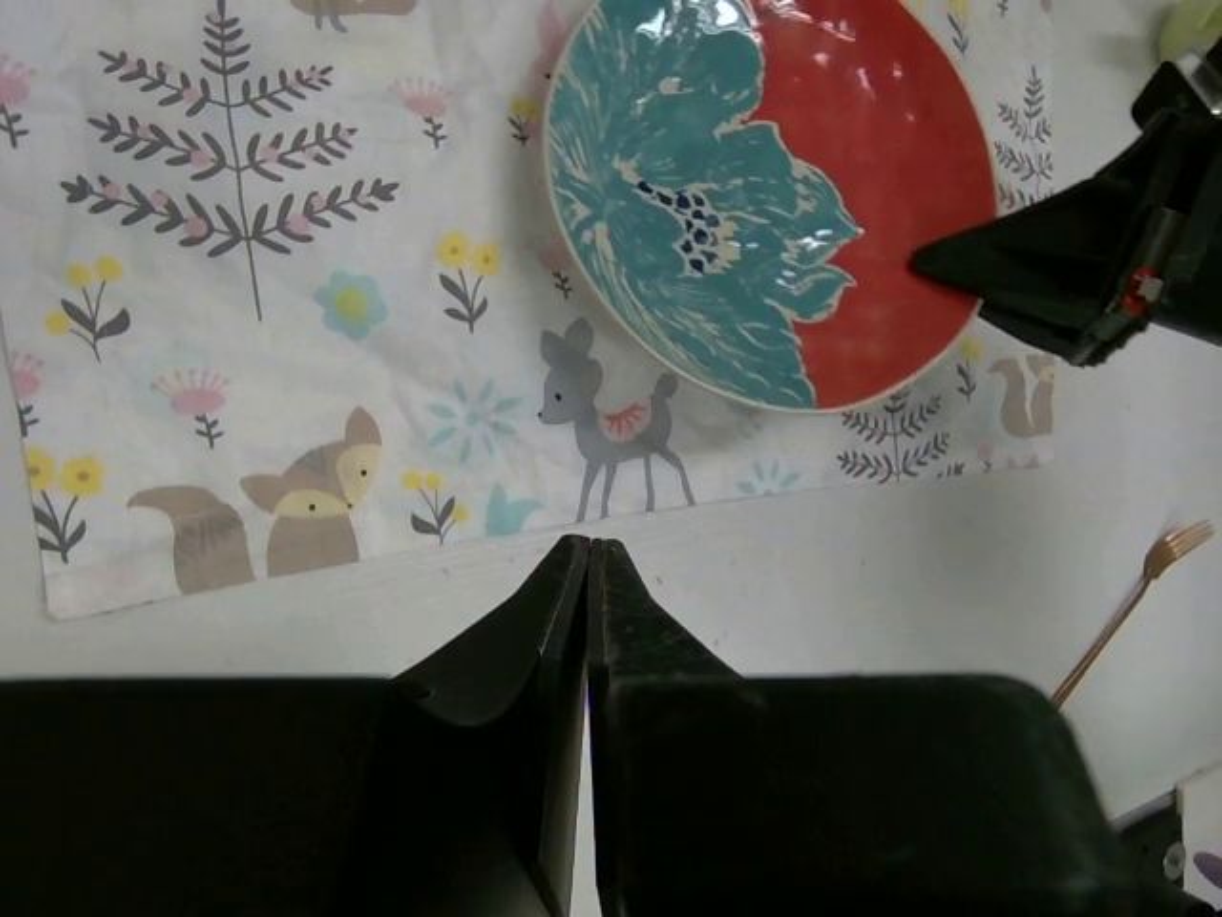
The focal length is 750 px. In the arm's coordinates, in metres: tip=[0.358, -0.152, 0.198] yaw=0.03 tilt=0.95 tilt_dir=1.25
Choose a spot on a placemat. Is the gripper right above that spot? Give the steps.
Placemat: at (294, 291)
Where the gripper would land: (414, 502)
Offset right in the image ~ -0.046 m
Offset up in the image ~ 0.083 m
Image right, in the arm's axes = (cos(yaw), sin(yaw)) = (cos(0.03), sin(0.03)) = (1.000, 0.030)
Image up, in the arm's axes = (-sin(yaw), cos(yaw)) = (-0.030, 1.000)
Move = offset right * image right + offset up * image up = -0.046 * (1.000, 0.030) + 0.083 * (-0.030, 1.000) = (-0.048, 0.082) m
Goal = tip + move = (0.358, -0.152) + (-0.048, 0.082) = (0.310, -0.070) m
Length of the move = sqrt((-0.048)**2 + 0.082**2) = 0.095 m
Lined up (within 0.02 m)? 0.095 >= 0.02, so no
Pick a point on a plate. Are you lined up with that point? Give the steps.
Plate: at (757, 161)
Where the gripper would land: (414, 502)
Offset right in the image ~ 0.157 m
Offset up in the image ~ 0.157 m
Image right, in the arm's axes = (cos(yaw), sin(yaw)) = (cos(0.03), sin(0.03)) = (1.000, 0.030)
Image up, in the arm's axes = (-sin(yaw), cos(yaw)) = (-0.030, 1.000)
Move = offset right * image right + offset up * image up = 0.157 * (1.000, 0.030) + 0.157 * (-0.030, 1.000) = (0.152, 0.162) m
Goal = tip + move = (0.358, -0.152) + (0.152, 0.162) = (0.510, 0.010) m
Length of the move = sqrt(0.152**2 + 0.162**2) = 0.222 m
Lined up (within 0.02 m)? 0.222 >= 0.02, so no
